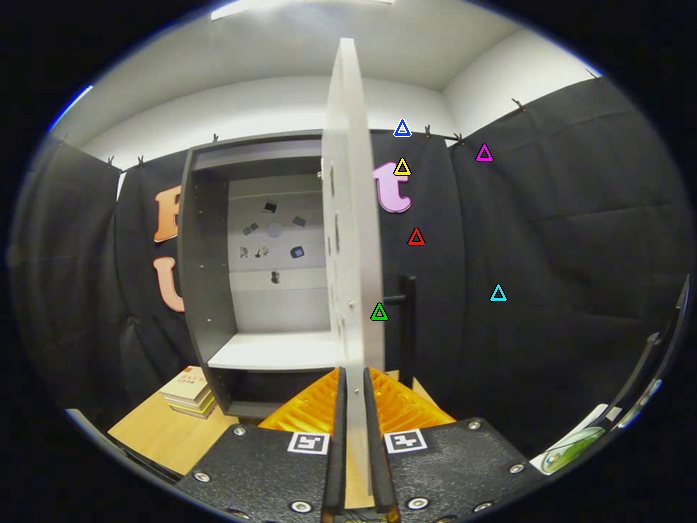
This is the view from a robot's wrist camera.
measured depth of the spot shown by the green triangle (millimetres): 141
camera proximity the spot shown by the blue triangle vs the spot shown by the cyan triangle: spot shown by the cyan triangle
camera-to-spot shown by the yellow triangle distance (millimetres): 962
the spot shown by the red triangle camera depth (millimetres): 963
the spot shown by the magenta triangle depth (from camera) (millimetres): 848
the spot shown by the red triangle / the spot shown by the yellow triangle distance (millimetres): 366
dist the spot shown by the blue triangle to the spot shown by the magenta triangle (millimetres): 591
